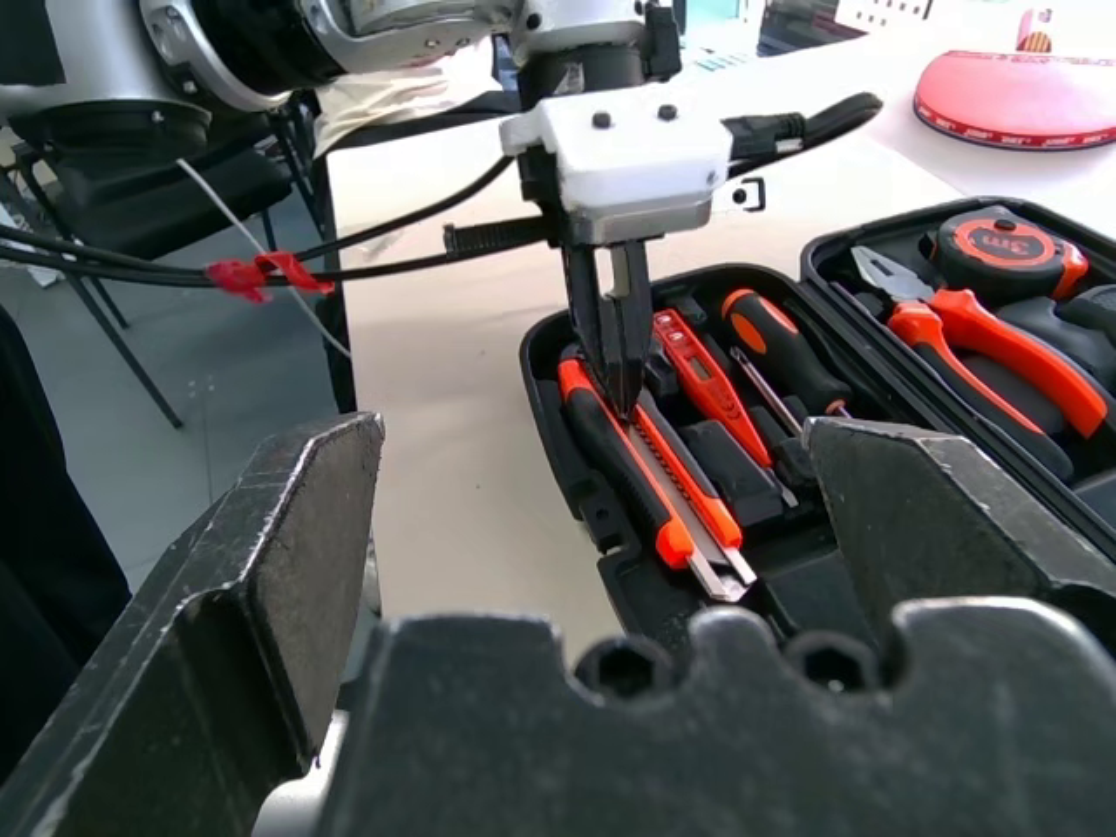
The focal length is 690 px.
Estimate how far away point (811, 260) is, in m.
0.342
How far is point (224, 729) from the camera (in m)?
0.060
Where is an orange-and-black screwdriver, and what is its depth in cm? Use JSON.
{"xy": [769, 339], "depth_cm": 31.2}
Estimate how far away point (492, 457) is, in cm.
30.7
